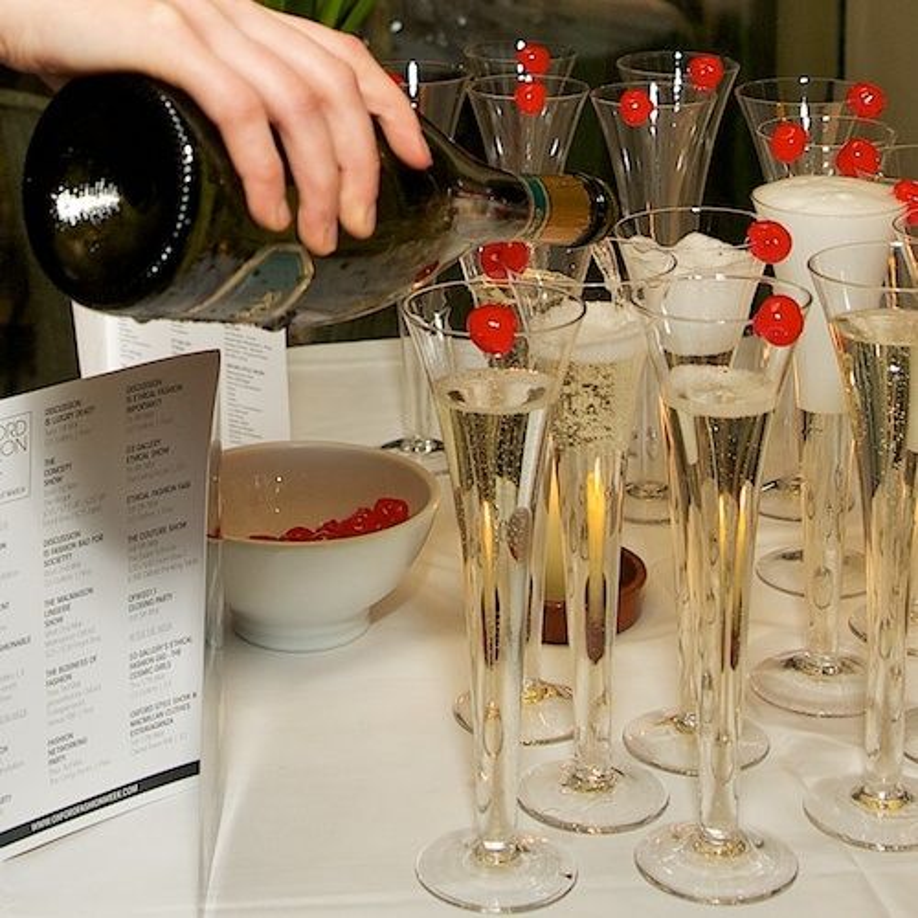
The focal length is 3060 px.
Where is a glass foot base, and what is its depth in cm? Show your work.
Pixel: (715, 865)
Endpoints: (636, 858), (795, 873)
Span in the image = sqrt((795 - 636)**2 + (873 - 858)**2) = 160 px
Actual span ~ 6.9 cm
Depth = focal length * actual span / span in the image = 3060 * 6.9 / 160 = 132.0 cm
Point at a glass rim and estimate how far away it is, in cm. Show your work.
Pixel: (491, 285)
Endpoints: (399, 307), (584, 307)
Span in the image = 584 - 399 = 185 px
Actual span ~ 7.6 cm
Depth = focal length * actual span / span in the image = 3060 * 7.6 / 185 = 125.7 cm
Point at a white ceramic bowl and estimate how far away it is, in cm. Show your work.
Pixel: (314, 568)
Endpoints: (239, 634), (384, 452)
Span in the image = sqrt((384 - 239)**2 + (634 - 452)**2) = 233 px
Actual span ~ 11.5 cm
Depth = focal length * actual span / span in the image = 3060 * 11.5 / 233 = 151.0 cm
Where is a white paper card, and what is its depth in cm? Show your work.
Pixel: (237, 360)
Endpoints: (74, 318), (289, 397)
Span in the image = sqrt((289 - 74)**2 + (397 - 318)**2) = 229 px
Actual span ~ 12.2 cm
Depth = focal length * actual span / span in the image = 3060 * 12.2 / 229 = 163.0 cm
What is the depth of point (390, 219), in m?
1.283
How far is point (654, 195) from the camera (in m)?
1.765
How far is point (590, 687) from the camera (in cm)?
137.9
